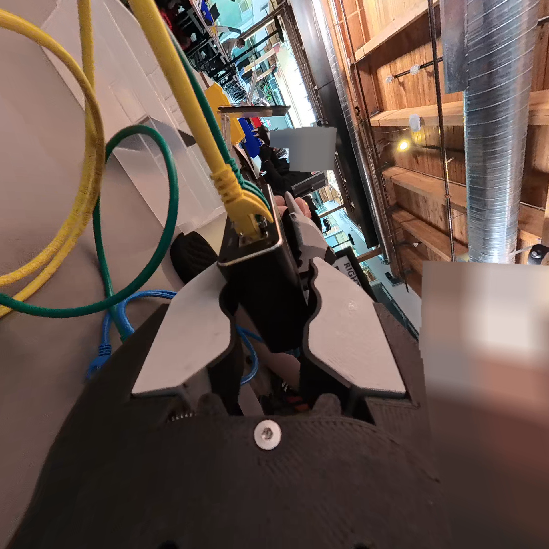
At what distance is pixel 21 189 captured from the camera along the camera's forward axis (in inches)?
7.68

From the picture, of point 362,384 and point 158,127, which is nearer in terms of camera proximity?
point 362,384

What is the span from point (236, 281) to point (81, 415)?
5.9cm

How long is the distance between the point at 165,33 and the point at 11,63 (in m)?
0.326

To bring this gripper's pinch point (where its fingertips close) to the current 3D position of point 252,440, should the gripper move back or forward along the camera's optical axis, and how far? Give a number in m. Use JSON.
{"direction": "back", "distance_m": 0.095}

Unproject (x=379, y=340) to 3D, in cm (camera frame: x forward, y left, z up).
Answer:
(7.6, -3.5, -2.2)

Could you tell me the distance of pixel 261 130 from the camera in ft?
8.525

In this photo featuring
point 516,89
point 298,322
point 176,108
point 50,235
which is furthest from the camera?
point 516,89

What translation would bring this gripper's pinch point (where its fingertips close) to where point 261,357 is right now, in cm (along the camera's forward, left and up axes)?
(31.4, 2.5, -17.4)

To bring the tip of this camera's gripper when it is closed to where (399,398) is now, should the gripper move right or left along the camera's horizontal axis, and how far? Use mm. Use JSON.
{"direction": "right", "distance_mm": 33}

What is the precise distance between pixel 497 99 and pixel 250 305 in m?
2.818

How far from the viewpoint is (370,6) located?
417.9cm

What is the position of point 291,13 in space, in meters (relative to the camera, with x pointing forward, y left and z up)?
(4.874, -0.366, 5.521)

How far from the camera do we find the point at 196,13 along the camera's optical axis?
10.158 ft

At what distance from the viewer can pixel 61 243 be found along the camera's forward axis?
0.521 feet

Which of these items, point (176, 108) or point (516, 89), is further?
point (516, 89)

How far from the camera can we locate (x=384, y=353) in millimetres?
72

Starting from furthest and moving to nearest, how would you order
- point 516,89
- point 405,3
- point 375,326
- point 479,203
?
point 405,3 > point 479,203 > point 516,89 > point 375,326

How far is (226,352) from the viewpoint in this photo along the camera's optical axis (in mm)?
72

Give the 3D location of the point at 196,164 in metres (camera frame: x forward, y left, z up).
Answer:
(0.317, 0.108, 0.151)

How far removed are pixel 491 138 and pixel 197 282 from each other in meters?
2.921

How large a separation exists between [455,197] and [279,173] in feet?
10.582

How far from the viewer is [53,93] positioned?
0.886 feet

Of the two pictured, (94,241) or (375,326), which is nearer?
(375,326)

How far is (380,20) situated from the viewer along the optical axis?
13.462 ft

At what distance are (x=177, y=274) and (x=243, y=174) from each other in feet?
4.377

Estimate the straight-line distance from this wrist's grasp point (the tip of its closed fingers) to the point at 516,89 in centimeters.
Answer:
279.4
